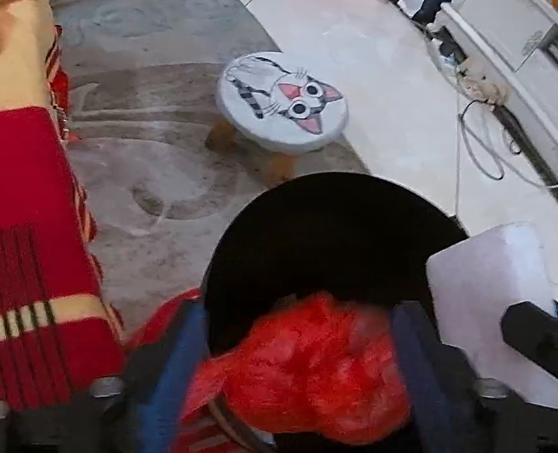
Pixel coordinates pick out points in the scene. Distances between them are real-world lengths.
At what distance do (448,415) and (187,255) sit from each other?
686mm

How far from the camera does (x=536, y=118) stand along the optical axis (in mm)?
1195

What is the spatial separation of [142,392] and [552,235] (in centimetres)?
134.4

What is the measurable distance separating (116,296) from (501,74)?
142.6cm

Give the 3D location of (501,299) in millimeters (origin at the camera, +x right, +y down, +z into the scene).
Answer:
(91, 31, 148)

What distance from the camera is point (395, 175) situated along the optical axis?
0.991m

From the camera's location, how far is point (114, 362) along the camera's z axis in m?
0.169

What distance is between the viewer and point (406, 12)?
154.1 cm

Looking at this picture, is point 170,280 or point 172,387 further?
point 170,280

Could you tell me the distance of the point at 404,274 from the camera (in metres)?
0.324

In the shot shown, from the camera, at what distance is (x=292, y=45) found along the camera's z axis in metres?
1.161

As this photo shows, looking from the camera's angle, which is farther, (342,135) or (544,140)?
(544,140)

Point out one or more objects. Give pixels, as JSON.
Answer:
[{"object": "black bin", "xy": [277, 244]}]

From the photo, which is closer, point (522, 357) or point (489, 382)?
point (489, 382)

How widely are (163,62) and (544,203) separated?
125.3cm

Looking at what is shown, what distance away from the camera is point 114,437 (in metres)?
0.068

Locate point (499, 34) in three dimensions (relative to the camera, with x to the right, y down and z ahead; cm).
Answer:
(81.9, -71.5, 123.2)

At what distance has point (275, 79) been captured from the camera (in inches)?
30.76
